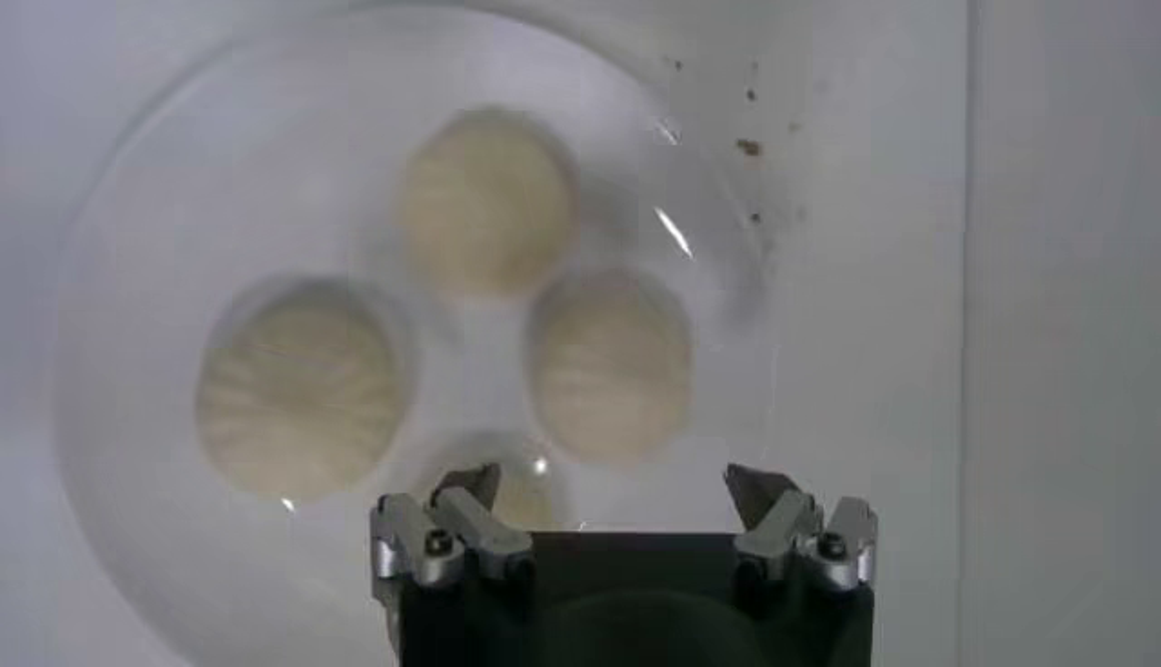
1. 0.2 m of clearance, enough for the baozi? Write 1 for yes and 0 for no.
1
